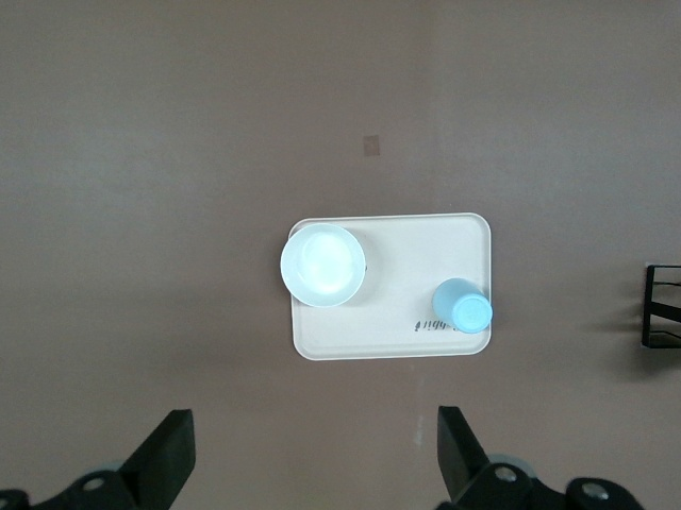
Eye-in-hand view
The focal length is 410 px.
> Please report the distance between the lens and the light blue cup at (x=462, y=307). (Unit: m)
0.553m
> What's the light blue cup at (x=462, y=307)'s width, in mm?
66mm
